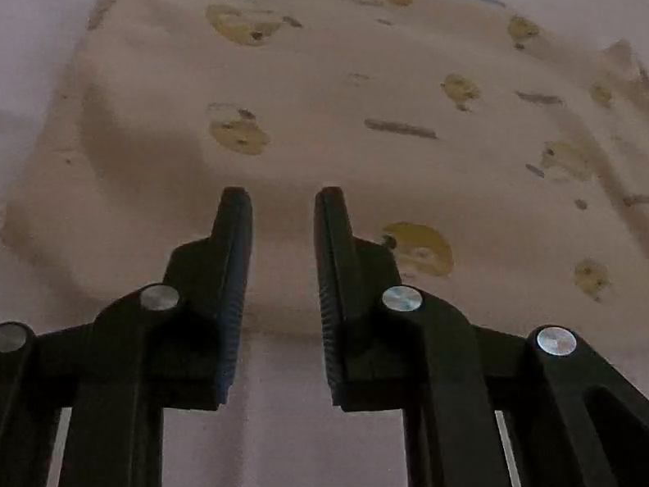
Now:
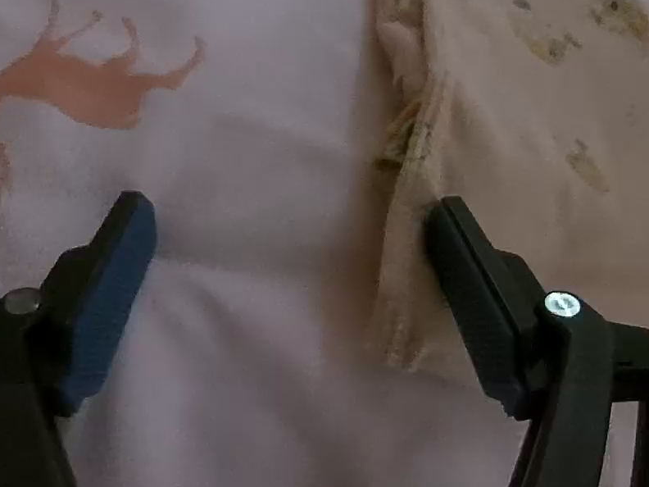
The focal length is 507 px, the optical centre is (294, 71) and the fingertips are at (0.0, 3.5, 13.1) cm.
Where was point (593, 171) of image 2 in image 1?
[253, 138]
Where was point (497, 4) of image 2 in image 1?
out of view
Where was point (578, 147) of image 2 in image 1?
[239, 116]
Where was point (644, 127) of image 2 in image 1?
[365, 91]
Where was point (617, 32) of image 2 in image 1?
[370, 4]
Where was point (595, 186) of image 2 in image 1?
[243, 151]
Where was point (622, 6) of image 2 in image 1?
out of view
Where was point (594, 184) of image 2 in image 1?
[243, 150]
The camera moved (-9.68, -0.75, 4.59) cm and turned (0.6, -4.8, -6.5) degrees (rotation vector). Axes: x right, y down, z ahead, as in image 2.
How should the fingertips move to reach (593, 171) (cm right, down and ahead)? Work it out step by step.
Same point in image 1: (253, 138)
Lens distortion: too large to triangulate
Depth by eye ≈ 14.2 cm
Right of the camera ≈ 9.8 cm
Down from the camera ≈ 3.3 cm
From the fingertips = (right, down, depth) - fingertips = (9.8, 3.3, 14.2) - (0.0, 3.5, 13.1) = (9.8, -0.2, 1.1) cm
Between the fingers? no
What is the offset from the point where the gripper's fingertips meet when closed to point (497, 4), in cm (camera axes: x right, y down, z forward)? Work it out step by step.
Same point in image 1: out of view, so can't triangulate
Depth by eye ≈ 18.8 cm
Right of the camera ≈ 8.1 cm
Down from the camera ≈ -2.7 cm
From the fingertips = (right, down, depth) - fingertips = (8.1, -2.7, 18.8) - (0.0, 3.5, 13.1) = (8.1, -6.2, 5.7) cm
Between the fingers? no
